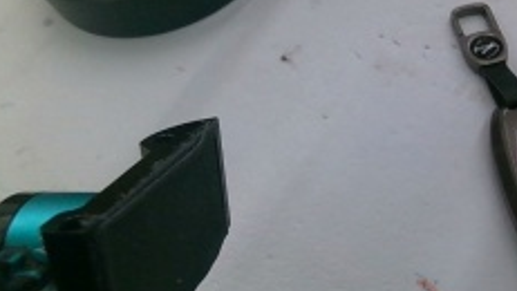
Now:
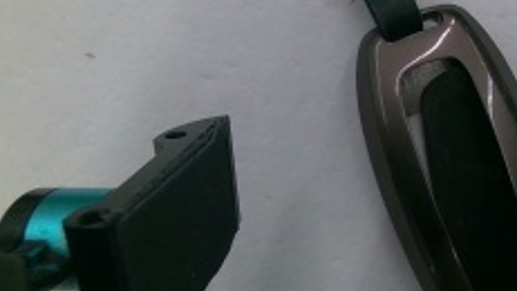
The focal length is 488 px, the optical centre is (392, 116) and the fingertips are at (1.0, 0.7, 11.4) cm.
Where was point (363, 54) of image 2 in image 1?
[493, 119]
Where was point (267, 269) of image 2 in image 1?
[422, 249]
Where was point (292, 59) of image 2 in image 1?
[446, 126]
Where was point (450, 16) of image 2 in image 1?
out of view
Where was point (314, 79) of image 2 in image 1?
[459, 137]
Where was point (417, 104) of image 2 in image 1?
out of view
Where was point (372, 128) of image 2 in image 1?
[499, 159]
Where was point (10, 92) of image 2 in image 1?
[274, 133]
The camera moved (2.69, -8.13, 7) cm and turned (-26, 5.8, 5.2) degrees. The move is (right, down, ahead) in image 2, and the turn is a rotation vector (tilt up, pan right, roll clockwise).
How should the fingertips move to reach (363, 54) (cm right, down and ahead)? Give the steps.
In image 1: (493, 119)
Lens distortion: small
Without the rotation = (493, 119) rotated by (26, -5.8, -5.2) degrees = (439, -124)
Disparity in y = -124 - 54 = -178 px
Pixels from centre = -124 - 116 = -240 px
Depth = (focal length * move down - pixels from centre * move ahead) / disparity = (488 * (-8.13) - (-240) * 7) / (-178) = (-3967.44 - (-1680)) / (-178) = -2287.44 / (-178) = 12.9 cm
Right of the camera = (x - centre x) * depth / focal length = (363 - 392) * 12.9 / 488 = -0.8 cm
Down from the camera = (y - centre y) * depth / focal length = (54 - 116) * 12.9 / 488 = -1.6 cm
From the fingertips = (right, down, depth) - fingertips = (-0.8, -1.6, 12.9) - (1.0, 0.7, 11.4) = (-1.8, -2.3, 1.5) cm
Between the fingers? no
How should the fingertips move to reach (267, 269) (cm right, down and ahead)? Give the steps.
In image 1: (422, 249)
Lens distortion: small
Without the rotation = (422, 249) rotated by (26, -5.8, -5.2) degrees = (373, 22)
Disparity in y = 22 - 269 = -247 px
Pixels from centre = 22 - 116 = -94 px
Depth = (focal length * move down - pixels from centre * move ahead) / disparity = (488 * (-8.13) - (-94) * 7) / (-247) = (-3967.44 - (-658)) / (-247) = -3309.44 / (-247) = 13.4 cm
Right of the camera = (x - centre x) * depth / focal length = (267 - 392) * 13.4 / 488 = -3.4 cm
Down from the camera = (y - centre y) * depth / focal length = (269 - 116) * 13.4 / 488 = 4.2 cm
From the fingertips = (right, down, depth) - fingertips = (-3.4, 4.2, 13.4) - (1.0, 0.7, 11.4) = (-4.4, 3.5, 2.0) cm
Between the fingers? no
